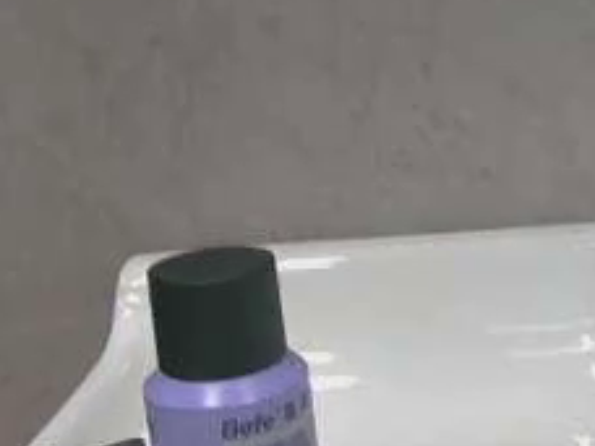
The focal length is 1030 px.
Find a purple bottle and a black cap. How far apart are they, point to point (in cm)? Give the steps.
Purple bottle: at (228, 397), depth ~ 25.8 cm
Black cap: at (215, 301), depth ~ 25.9 cm
Gap across the image ~ 2.4 cm
Depth gap = 25.9 - 25.8 = 0.1 cm
Distance = sqrt(gap across the image**2 + depth gap**2) = sqrt(2.4**2 + 0.1**2) = 2.4 cm
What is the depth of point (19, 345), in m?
0.512
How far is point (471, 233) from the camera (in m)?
0.467
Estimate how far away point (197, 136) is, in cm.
47.2
